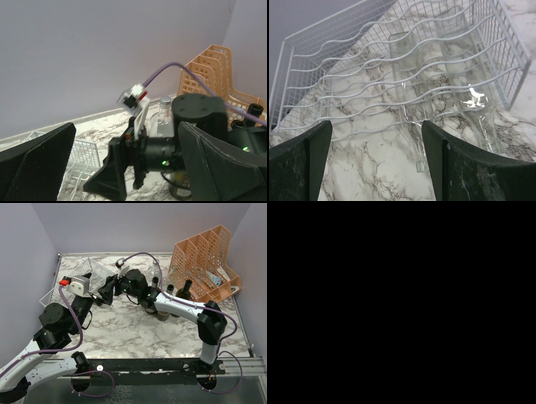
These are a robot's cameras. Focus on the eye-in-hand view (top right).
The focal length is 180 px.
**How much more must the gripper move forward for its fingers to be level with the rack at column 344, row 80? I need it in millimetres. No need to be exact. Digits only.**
264

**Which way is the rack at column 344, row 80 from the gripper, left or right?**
left

